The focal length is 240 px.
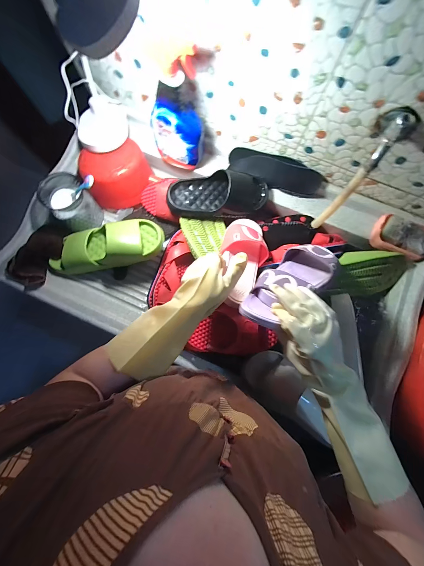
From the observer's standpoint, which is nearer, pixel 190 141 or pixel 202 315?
pixel 202 315

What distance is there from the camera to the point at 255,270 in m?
0.53

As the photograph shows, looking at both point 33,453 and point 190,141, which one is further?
point 190,141

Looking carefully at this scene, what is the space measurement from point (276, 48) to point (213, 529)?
604mm

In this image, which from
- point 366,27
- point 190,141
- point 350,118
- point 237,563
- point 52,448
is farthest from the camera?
point 190,141

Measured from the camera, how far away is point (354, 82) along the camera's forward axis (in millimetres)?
385

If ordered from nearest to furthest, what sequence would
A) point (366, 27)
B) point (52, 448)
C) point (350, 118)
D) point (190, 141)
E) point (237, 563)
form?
point (237, 563) < point (52, 448) < point (366, 27) < point (350, 118) < point (190, 141)

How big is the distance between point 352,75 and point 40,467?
2.002ft

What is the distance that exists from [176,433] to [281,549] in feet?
0.35

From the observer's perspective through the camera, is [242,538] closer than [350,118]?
Yes

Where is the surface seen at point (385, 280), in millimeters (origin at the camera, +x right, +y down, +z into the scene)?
(440, -6, 596)

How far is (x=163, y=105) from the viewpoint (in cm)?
48.9

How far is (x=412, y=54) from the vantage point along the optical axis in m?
0.33

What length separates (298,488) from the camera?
0.23 metres

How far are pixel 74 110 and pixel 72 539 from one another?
0.77m

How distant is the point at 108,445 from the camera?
18.5 cm

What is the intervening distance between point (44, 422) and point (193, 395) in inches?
5.73

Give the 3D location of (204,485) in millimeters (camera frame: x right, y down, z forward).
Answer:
(-5, 157, 184)

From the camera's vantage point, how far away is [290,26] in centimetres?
35.5

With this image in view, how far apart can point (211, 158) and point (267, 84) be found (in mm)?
232

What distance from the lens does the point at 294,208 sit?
61.0 cm

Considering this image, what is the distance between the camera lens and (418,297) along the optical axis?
0.55 m

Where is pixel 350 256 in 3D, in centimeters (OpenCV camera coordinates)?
(34.1, -6.5, 57.9)
